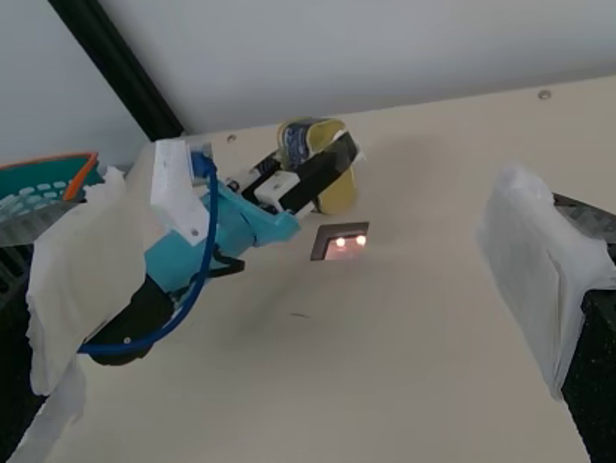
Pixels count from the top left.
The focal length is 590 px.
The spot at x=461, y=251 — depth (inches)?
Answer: Approx. 22.7 in.
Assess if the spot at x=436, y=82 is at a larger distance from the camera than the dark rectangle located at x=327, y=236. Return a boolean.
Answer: True
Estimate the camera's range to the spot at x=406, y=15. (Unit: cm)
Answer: Approx. 71.2 cm.
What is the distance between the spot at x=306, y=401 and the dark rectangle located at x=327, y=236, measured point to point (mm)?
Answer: Approx. 193 mm.
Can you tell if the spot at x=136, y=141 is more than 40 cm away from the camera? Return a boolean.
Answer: True
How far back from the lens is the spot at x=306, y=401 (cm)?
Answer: Approx. 53.9 cm.
